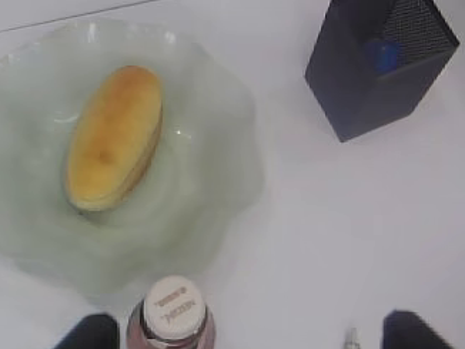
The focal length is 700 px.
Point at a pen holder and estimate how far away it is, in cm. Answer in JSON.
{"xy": [387, 42], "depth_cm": 57.6}
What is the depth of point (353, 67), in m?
0.51
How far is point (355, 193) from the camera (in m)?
0.57
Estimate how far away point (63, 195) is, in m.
0.54
